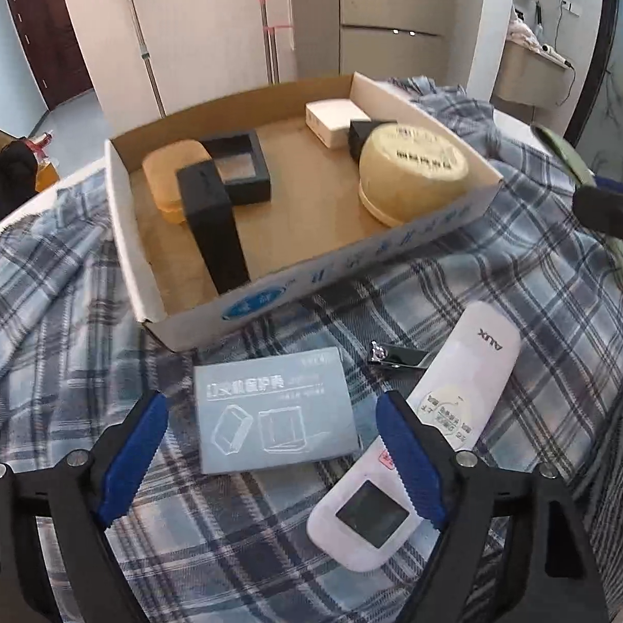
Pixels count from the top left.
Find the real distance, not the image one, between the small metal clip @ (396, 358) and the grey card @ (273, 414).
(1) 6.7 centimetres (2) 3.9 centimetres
1

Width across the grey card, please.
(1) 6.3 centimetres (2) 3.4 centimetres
1

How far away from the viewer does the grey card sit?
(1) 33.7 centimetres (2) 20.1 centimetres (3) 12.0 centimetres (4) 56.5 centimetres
3

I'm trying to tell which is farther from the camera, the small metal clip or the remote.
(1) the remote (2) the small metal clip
2

